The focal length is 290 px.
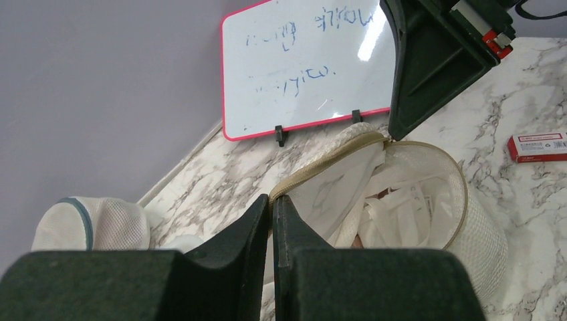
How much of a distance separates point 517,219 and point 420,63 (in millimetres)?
247

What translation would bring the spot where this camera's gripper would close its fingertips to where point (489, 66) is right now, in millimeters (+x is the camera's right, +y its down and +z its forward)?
(149, -86, 50)

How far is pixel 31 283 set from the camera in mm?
31

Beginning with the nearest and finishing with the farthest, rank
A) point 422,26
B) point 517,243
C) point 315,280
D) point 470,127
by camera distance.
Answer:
point 315,280 < point 422,26 < point 517,243 < point 470,127

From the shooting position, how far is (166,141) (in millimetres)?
662

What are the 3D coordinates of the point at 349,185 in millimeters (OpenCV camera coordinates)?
(42, 14, 192)

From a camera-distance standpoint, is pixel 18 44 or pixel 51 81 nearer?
pixel 18 44

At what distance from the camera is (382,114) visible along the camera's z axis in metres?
0.522

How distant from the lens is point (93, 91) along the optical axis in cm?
53.4

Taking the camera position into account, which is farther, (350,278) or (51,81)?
(51,81)

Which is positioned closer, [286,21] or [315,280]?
[315,280]

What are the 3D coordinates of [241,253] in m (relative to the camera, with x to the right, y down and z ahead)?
(-0.012, 0.023, 0.074)

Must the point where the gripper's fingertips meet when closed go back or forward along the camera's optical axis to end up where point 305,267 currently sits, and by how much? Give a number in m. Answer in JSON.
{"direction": "back", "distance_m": 0.116}

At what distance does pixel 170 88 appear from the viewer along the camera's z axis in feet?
2.071

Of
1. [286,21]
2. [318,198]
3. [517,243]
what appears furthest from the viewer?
[286,21]

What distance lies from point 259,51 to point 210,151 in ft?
0.802

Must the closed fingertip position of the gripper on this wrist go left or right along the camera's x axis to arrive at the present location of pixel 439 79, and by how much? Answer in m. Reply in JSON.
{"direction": "right", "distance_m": 0.124}

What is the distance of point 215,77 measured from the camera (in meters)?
0.698

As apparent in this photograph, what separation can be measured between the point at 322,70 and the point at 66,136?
1.604 feet

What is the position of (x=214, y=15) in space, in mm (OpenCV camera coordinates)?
(-160, -335, 647)

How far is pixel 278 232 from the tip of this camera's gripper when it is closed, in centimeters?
5.4

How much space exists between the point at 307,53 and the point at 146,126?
372 millimetres

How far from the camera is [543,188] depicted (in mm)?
344

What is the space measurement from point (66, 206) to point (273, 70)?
440 mm

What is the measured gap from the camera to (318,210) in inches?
7.18

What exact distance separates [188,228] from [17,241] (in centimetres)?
31.3

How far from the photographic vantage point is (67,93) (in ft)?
1.667
